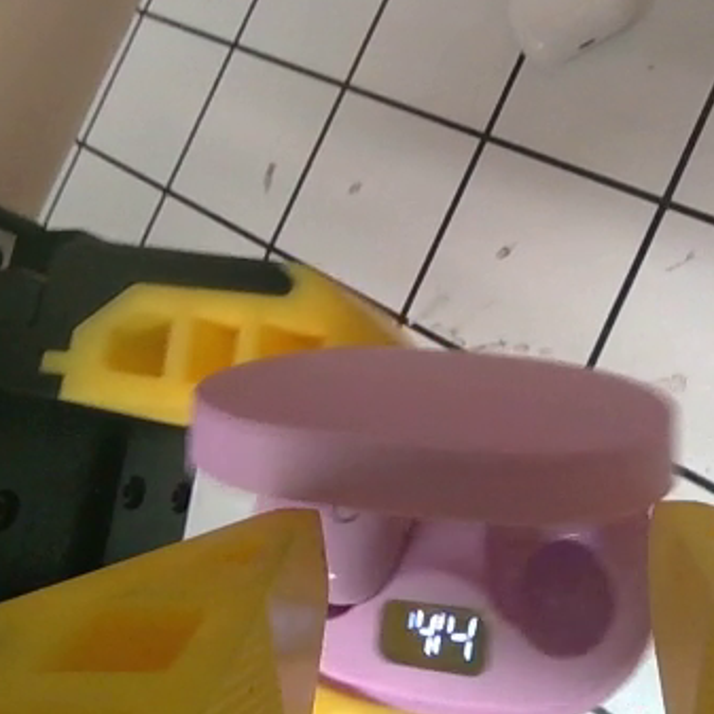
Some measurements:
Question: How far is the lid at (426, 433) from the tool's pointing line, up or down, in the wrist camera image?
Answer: 0.6 inches up.

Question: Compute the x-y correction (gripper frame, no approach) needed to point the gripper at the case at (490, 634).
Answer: 0.0 inches to the right and 0.6 inches down.

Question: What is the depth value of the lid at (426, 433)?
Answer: 3.4 inches.

